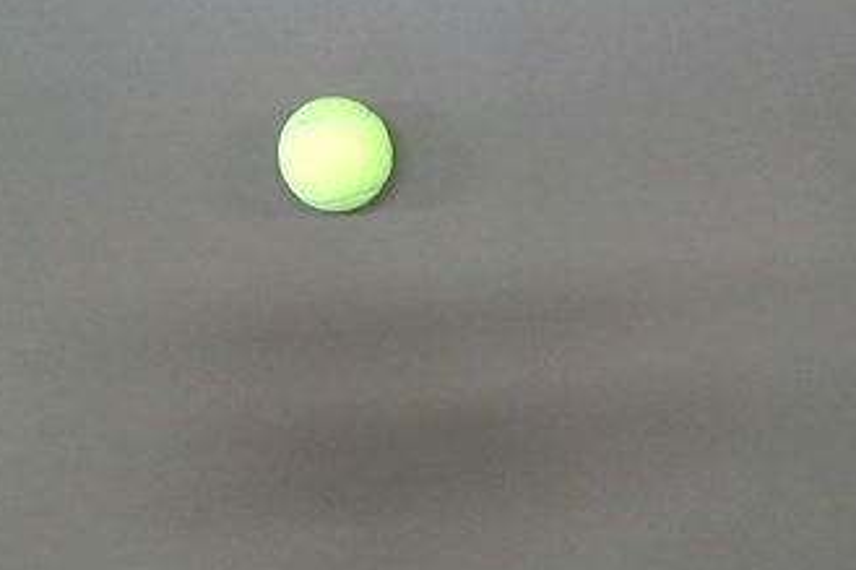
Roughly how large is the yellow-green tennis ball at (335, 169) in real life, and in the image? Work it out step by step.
Real size ≈ 6.6 cm
Opposite edges: (335, 97), (335, 212)
Size in pixels = 212 - 97 = 115 px
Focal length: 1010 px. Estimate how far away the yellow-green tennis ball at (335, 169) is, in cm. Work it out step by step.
Depth = focal length · real size / size in pixels = 1010 · 6.6 / 115 = 58.0 cm
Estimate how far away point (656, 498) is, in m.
0.656
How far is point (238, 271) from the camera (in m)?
0.630
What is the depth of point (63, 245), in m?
0.627
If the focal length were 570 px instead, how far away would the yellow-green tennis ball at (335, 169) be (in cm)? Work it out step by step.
Depth = focal length · real size / size in pixels = 570 · 6.6 / 115 = 32.7 cm
